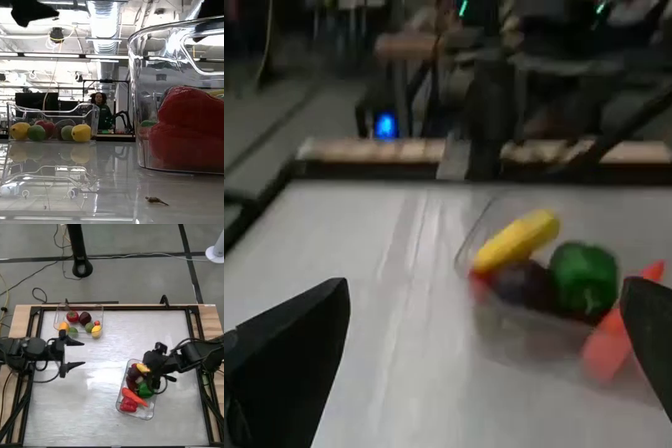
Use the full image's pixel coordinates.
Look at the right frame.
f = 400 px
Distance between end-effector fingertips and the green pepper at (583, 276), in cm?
32.3 cm
